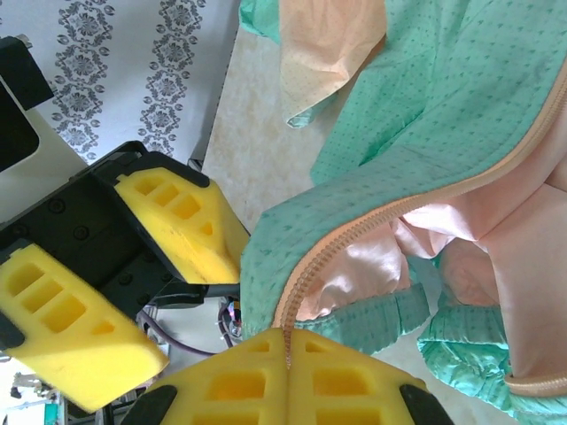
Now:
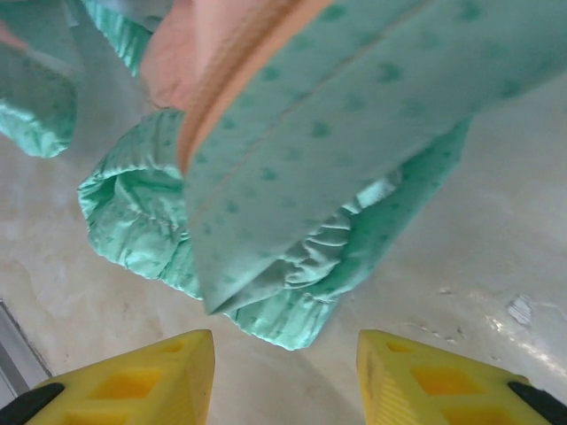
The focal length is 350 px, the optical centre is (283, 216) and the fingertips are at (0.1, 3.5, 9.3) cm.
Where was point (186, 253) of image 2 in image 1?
[491, 383]
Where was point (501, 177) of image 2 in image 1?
out of view
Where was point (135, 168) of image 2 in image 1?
[456, 341]
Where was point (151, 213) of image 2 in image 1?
[467, 362]
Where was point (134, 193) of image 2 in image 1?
[454, 349]
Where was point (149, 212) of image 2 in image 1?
[466, 362]
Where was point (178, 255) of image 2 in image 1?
[486, 385]
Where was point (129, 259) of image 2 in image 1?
[457, 385]
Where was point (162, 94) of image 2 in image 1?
[462, 294]
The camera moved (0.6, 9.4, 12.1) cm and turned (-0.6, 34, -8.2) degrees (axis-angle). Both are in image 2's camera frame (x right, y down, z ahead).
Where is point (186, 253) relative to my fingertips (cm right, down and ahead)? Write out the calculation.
In image 1: (491, 383)
Lens distortion: small
Without the rotation = (491, 383) rotated by (0.6, -34, 8.2) degrees = (242, 369)
Shift in y = 369 - 253 = 116 px
Pixels from centre = 369 - 216 = 153 px
Depth = (focal length · move down - pixels from centre · move ahead) / shift = (350 · 9.4 - 153 · 12.1) / 116 = (3290 - 1851.3) / 116 = 1438.7 / 116 = 12.4 cm
Right of the camera = (x - centre x) · depth / focal length = (186 - 283) · 12.4 / 350 = -3.4 cm
Down from the camera = (y - centre y) · depth / focal length = (253 - 216) · 12.4 / 350 = 1.3 cm
From the fingertips = (right, down, depth) - fingertips = (-3.4, 1.3, 12.4) - (0.1, 3.5, 9.3) = (-3.5, -2.2, 3.1) cm
Between the fingers? no
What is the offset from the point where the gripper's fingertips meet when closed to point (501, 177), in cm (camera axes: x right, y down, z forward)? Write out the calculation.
In image 1: out of view, so can't triangulate
Estimated depth ≈ 10.4 cm
Right of the camera = (x - centre x) · depth / focal length = (501 - 283) · 10.4 / 350 = 6.5 cm
Down from the camera = (y - centre y) · depth / focal length = (177 - 216) · 10.4 / 350 = -1.2 cm
From the fingertips = (right, down, depth) - fingertips = (6.5, -1.2, 10.4) - (0.1, 3.5, 9.3) = (6.4, -4.7, 1.1) cm
Between the fingers? no
